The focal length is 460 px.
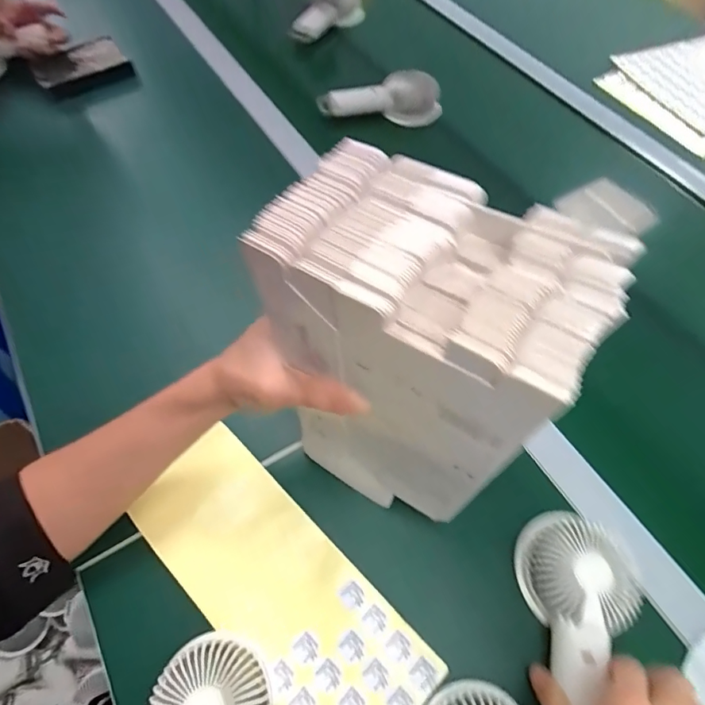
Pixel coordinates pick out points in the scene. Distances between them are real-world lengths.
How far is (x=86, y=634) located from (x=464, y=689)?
689mm

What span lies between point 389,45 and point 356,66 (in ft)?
0.245

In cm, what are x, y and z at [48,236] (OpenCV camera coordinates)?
(-60.5, -23.0, 91.4)

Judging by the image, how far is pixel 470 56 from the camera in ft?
3.418

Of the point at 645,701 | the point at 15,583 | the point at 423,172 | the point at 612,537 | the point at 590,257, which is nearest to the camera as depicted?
the point at 590,257

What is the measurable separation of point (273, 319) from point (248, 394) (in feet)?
0.170

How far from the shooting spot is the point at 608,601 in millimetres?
353

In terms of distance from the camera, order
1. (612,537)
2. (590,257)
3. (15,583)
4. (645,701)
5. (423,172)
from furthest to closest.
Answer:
(612,537)
(15,583)
(645,701)
(423,172)
(590,257)

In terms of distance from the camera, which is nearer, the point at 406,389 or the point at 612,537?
the point at 406,389

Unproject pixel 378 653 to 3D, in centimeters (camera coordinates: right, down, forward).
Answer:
(2.0, 23.8, 36.4)

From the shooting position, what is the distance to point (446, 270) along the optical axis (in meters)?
0.200

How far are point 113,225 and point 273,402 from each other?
0.891m

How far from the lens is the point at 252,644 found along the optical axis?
0.364 m

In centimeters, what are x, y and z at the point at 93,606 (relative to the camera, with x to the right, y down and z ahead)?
(-21.1, 20.7, 37.5)

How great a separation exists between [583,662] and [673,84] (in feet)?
2.619

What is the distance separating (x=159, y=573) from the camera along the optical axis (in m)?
0.391

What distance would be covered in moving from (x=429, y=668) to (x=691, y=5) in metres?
1.721

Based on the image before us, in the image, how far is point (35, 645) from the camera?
0.784 meters

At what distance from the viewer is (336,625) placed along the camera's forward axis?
1.223 ft

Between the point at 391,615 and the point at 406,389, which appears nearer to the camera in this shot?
the point at 406,389

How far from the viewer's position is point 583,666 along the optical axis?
0.334 meters

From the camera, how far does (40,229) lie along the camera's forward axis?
2.945 feet

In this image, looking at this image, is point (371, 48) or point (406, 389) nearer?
point (406, 389)
